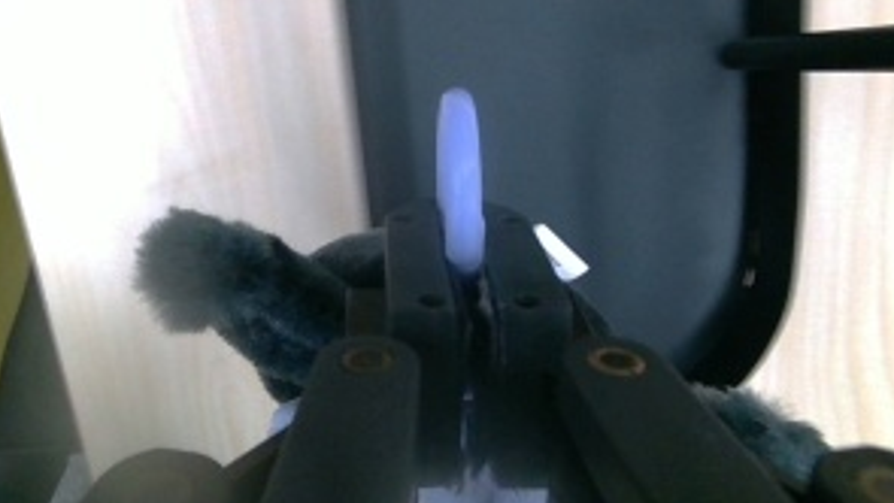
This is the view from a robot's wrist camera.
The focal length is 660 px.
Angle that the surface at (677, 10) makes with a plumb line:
90°
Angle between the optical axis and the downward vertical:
17°
